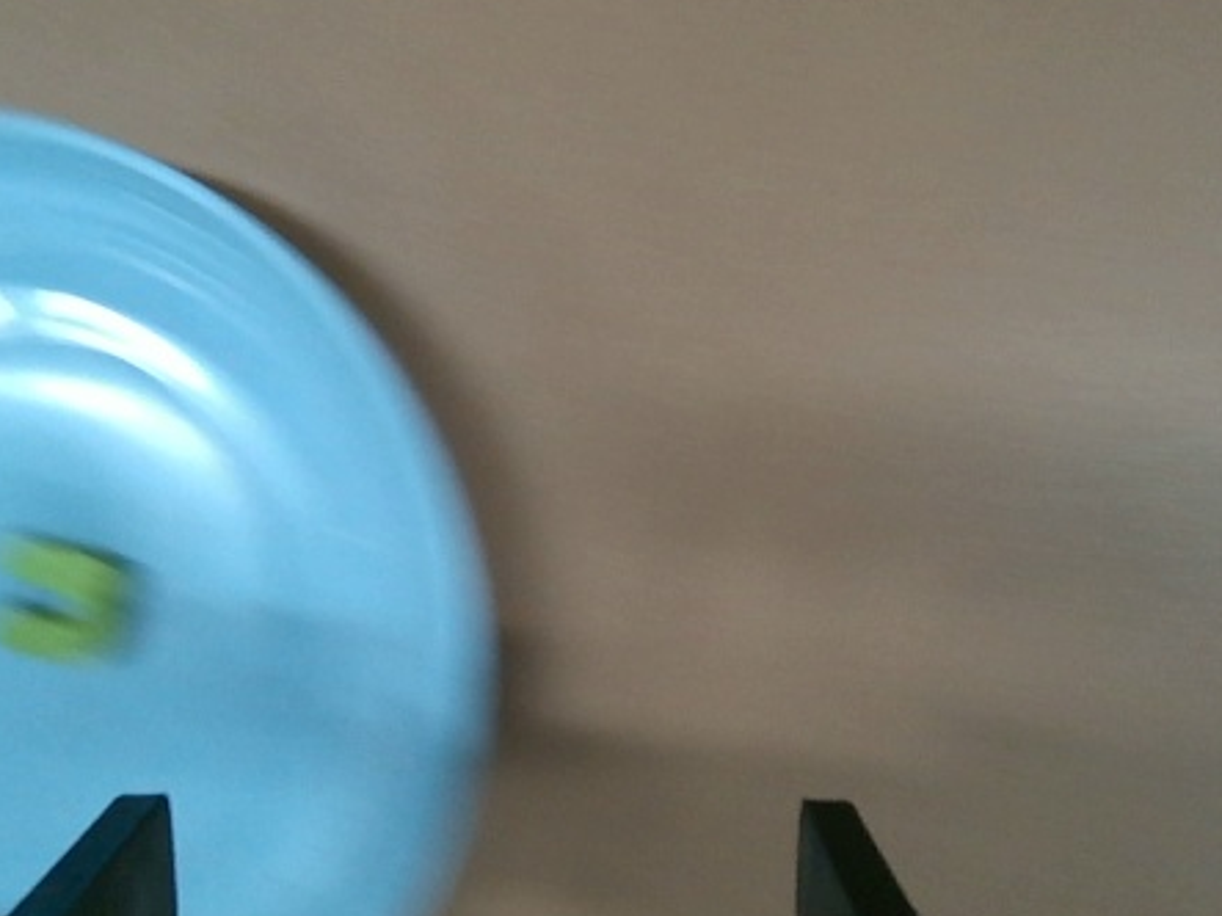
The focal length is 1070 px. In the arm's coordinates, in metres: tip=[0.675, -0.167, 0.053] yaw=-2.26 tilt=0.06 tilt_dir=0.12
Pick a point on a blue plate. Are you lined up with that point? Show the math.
Blue plate: pixel (62, 511)
Where the gripper would land: (515, 746)
Gap right in the picture ≈ -0.091 m
Gap up in the picture ≈ 0.051 m
Picture right, in the arm's axes = (cos(yaw), sin(yaw)) = (cos(-2.26), sin(-2.26)) = (-0.636, -0.772)
Picture up, in the arm's axes = (-sin(yaw), cos(yaw)) = (0.772, -0.636)
Move = gap right × picture right + gap up × picture up = -0.091 × (-0.636, -0.772) + 0.051 × (0.772, -0.636) = (0.097, 0.038) m
Target = tip + move = (0.675, -0.167) + (0.097, 0.038) = (0.772, -0.129) m
Length of the move = √(0.097² + 0.038²) = 0.104 m
Lined up (within 0.02 m)? 0.104 ≥ 0.02, so no
